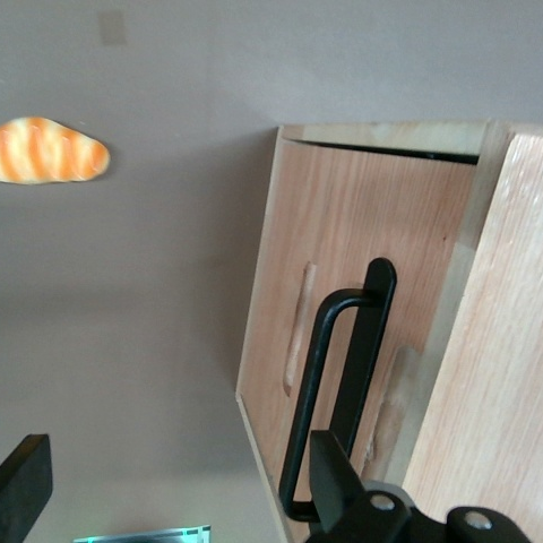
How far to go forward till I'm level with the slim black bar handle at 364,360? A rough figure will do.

Looking down the gripper's axis, the fingertips are behind the slim black bar handle at 364,360 by 10 centimetres.

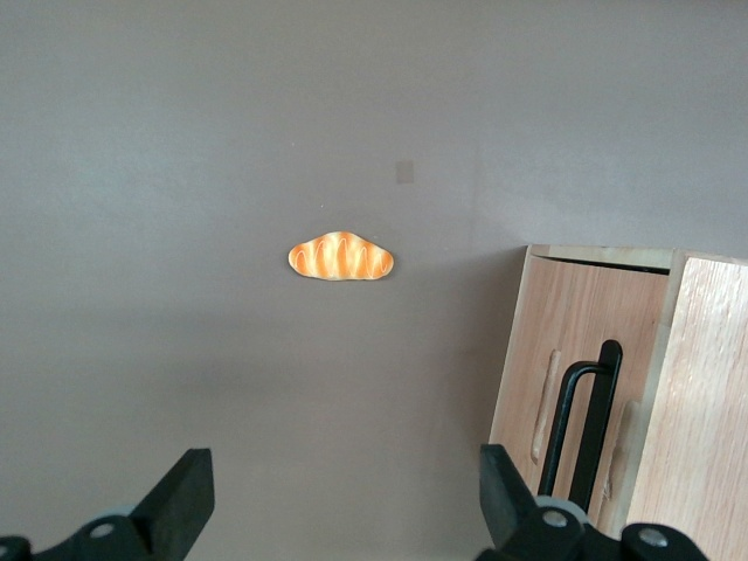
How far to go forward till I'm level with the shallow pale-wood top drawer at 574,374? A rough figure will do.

Looking down the gripper's axis, the fingertips are behind the shallow pale-wood top drawer at 574,374 by 19 centimetres.

